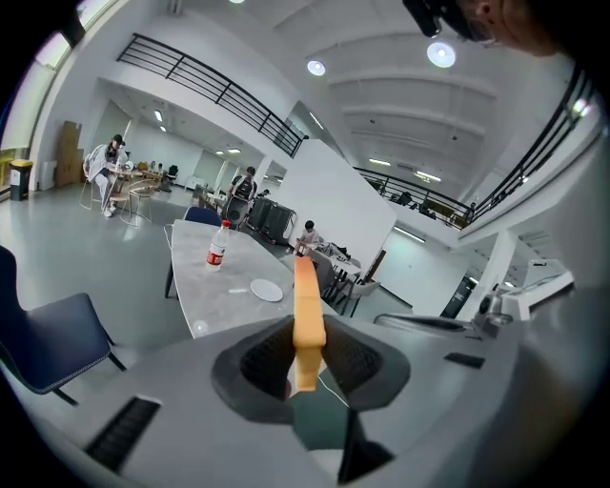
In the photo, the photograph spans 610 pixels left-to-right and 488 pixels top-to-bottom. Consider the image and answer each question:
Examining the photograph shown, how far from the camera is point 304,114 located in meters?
4.750

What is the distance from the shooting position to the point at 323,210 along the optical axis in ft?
11.880

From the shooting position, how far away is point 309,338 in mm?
87

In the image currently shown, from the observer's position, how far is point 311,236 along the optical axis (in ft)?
10.255

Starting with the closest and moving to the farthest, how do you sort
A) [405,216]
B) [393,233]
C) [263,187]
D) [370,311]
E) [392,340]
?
1. [392,340]
2. [370,311]
3. [405,216]
4. [393,233]
5. [263,187]

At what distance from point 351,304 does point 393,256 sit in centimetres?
326.8

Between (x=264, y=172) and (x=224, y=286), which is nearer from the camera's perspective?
(x=224, y=286)

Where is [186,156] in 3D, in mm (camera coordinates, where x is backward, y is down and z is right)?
(-4720, -3904, -5321)

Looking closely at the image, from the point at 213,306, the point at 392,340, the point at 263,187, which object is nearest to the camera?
the point at 392,340

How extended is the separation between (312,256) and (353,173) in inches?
107.63

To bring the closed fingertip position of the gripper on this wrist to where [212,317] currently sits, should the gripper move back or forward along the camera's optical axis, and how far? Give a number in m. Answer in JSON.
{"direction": "forward", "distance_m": 0.244}

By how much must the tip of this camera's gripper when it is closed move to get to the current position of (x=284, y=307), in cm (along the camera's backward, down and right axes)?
(-46.9, 21.5, -9.9)

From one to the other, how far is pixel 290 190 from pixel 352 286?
11.777 ft

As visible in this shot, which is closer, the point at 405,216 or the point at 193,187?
the point at 405,216

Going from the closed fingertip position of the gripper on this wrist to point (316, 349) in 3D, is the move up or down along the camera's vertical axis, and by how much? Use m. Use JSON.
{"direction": "down", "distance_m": 0.020}

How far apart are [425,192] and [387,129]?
3079mm

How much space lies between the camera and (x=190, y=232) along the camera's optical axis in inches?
29.11

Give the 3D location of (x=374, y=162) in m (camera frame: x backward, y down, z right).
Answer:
(-6.566, -4.305, 3.578)

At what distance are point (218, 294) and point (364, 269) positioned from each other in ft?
9.755

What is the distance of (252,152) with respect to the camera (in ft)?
13.827

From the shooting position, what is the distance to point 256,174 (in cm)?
415.1

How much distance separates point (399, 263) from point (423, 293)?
4.535 ft

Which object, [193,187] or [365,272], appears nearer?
[365,272]

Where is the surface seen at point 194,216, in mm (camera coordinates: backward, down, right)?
(-942, -212, -857)

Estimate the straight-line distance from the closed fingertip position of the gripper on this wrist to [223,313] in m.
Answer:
0.424

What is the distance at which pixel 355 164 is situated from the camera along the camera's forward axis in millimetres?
6944

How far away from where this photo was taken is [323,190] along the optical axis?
370.5 cm
